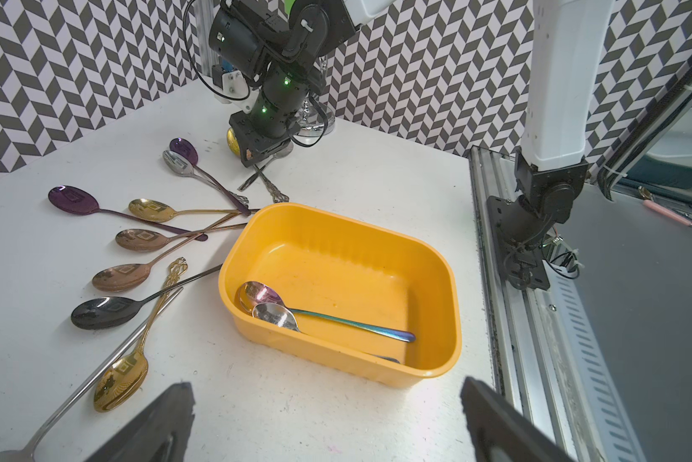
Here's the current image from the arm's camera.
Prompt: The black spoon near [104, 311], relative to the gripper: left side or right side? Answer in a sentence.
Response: The lateral correction needed for the black spoon near [104, 311] is to the left.

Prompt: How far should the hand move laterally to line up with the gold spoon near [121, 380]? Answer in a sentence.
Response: Taken left-right from the claw, the gold spoon near [121, 380] is located 166 mm to the left.

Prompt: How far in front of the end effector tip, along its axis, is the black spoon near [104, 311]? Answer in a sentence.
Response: Measured along the approach axis, the fingertips are short of the black spoon near [104, 311] by 154 mm.

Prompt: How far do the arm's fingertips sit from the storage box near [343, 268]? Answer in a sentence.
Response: Right now, the storage box is 291 mm from the gripper tips.

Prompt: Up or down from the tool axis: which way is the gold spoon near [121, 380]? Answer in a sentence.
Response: In the gripper's own frame, the vertical direction toward the gold spoon near [121, 380] is down.

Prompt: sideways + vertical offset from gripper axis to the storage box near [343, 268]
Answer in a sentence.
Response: Aligning the claw with the storage box near [343, 268] in gripper coordinates takes 46 mm to the right and 133 mm down.

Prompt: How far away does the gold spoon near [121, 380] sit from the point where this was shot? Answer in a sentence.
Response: The depth of the gold spoon near [121, 380] is 248 mm.

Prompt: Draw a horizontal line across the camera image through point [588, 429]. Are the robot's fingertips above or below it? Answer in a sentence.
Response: The robot's fingertips appear above point [588, 429] in the camera image.

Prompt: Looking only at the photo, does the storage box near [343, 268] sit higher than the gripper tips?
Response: Yes.

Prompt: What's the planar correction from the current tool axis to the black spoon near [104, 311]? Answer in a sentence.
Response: The sideways and vertical offset from the gripper's axis to the black spoon near [104, 311] is 206 mm to the left and 113 mm down.

